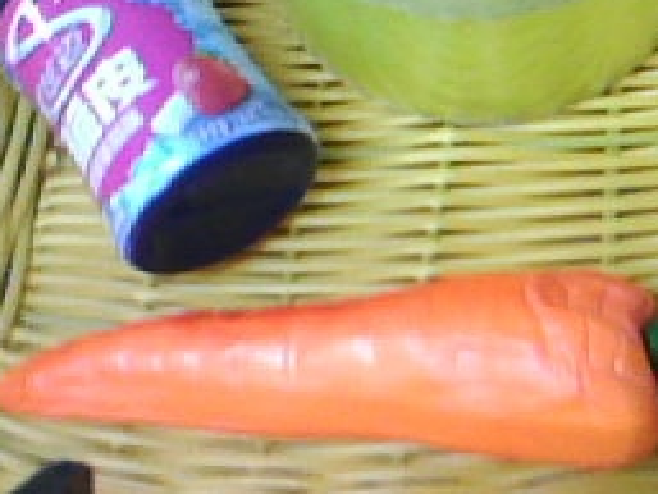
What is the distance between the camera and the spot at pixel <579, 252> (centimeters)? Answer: That's 28.5 cm.
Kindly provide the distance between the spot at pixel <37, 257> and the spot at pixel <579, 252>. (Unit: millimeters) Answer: Estimated: 127 mm.
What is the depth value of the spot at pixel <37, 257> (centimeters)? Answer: It's 30.5 cm away.
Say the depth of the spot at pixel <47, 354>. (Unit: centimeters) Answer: It's 27.5 cm away.
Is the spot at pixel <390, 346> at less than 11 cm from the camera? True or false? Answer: False.
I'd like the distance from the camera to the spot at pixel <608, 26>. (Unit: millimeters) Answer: Its depth is about 270 mm.
